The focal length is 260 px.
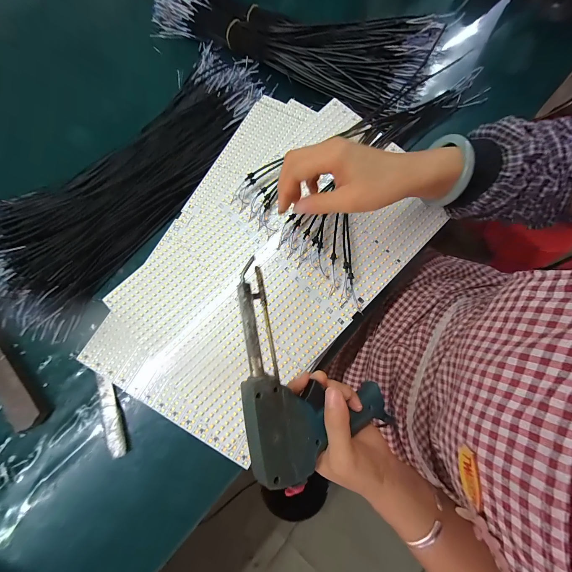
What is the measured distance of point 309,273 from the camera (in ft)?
1.072

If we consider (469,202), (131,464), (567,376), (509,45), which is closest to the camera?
(567,376)

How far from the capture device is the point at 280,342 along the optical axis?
30.9 centimetres

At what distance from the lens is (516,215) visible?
305 millimetres

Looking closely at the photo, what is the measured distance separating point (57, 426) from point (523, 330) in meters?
0.508

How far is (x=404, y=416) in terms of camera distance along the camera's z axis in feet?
1.221

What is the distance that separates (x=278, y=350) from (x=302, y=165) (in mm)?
200

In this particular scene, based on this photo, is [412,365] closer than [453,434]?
No

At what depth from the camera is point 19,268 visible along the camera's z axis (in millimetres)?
315

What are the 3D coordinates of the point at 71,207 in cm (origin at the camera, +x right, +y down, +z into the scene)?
(-27.0, -9.9, 33.2)

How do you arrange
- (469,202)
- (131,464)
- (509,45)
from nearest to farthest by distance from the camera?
(469,202) < (131,464) < (509,45)

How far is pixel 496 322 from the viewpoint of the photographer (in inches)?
8.86

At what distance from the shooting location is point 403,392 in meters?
0.371

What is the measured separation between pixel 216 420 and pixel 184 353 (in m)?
0.084

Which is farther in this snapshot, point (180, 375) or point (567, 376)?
point (180, 375)

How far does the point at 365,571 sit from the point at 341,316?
1.295 metres

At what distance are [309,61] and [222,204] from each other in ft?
0.873

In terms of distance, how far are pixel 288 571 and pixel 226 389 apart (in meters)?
1.187

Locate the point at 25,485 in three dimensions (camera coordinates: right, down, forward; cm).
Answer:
(-31.6, 24.2, 31.9)

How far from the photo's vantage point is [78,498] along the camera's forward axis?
12.25 inches

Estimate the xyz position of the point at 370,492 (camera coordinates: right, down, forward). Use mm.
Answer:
(76, 187, 238)

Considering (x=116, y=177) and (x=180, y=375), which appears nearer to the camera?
(x=180, y=375)

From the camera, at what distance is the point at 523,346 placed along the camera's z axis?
0.189m
